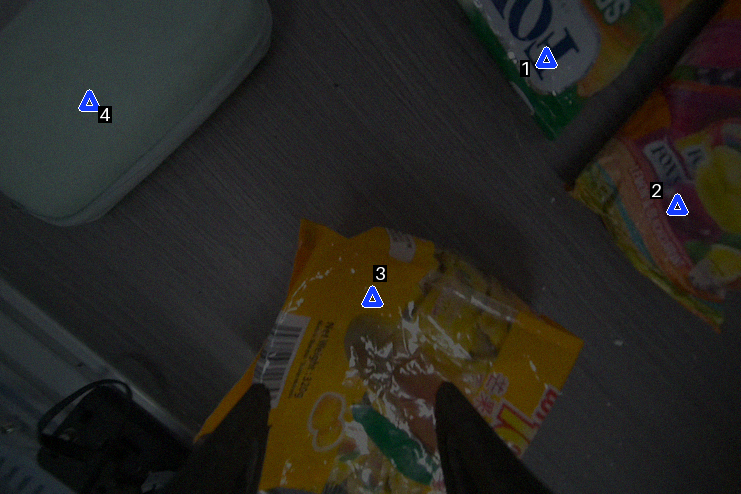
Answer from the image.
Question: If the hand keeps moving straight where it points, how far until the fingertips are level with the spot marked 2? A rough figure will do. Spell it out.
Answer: nine centimetres

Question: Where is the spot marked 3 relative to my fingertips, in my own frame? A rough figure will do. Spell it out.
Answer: right one centimetre, up one centimetre, forward five centimetres

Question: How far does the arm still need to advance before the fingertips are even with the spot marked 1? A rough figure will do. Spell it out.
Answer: twelve centimetres

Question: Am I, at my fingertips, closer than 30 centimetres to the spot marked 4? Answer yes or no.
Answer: yes

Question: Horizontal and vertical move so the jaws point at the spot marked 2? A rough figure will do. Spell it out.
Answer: right nineteen centimetres, up three centimetres

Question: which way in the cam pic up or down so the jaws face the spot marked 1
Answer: up

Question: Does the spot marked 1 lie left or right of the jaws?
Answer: right

